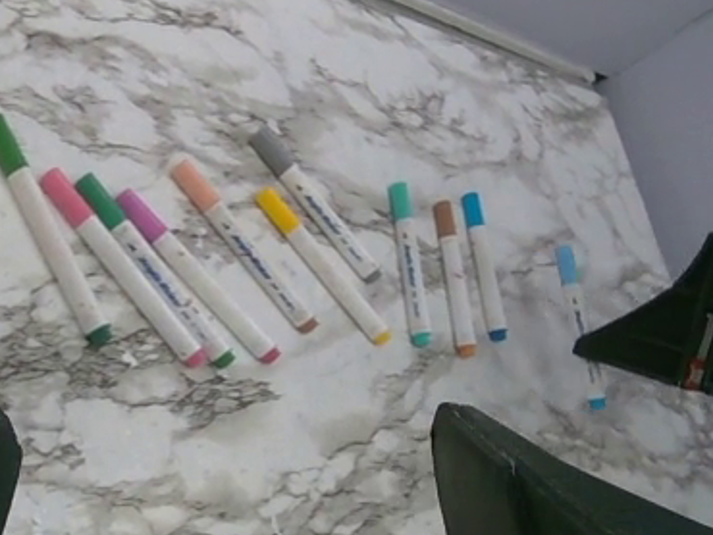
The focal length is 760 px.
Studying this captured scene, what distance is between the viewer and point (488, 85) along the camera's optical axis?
73.1 cm

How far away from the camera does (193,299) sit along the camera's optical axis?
39.9cm

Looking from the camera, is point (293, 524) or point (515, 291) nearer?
point (293, 524)

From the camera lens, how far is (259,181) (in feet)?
1.551

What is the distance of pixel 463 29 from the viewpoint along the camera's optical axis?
742 mm

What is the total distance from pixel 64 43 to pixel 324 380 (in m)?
0.241

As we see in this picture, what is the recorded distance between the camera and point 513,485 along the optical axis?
106 mm

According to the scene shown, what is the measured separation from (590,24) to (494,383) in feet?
1.516

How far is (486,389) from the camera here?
549 millimetres

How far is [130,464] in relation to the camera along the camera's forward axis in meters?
0.340

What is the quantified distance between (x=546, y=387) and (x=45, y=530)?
0.410 metres

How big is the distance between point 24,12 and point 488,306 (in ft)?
1.226

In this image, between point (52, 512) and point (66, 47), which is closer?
point (52, 512)

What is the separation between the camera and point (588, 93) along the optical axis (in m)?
0.881

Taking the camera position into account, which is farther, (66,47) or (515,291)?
(515,291)

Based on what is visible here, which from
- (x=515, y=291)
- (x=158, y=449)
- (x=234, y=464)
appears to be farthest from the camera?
(x=515, y=291)

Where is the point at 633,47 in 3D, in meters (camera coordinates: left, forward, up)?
(-0.305, 0.907, 0.244)

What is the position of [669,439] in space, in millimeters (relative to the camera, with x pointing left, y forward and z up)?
(-278, 704, -156)

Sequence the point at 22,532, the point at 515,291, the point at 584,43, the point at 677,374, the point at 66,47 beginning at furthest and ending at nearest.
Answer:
the point at 584,43 → the point at 515,291 → the point at 677,374 → the point at 66,47 → the point at 22,532

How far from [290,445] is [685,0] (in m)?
0.690

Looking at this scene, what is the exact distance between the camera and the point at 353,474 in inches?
17.02

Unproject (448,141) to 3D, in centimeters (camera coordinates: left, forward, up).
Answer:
(-7.2, 64.2, 10.2)

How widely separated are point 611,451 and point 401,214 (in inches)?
10.58
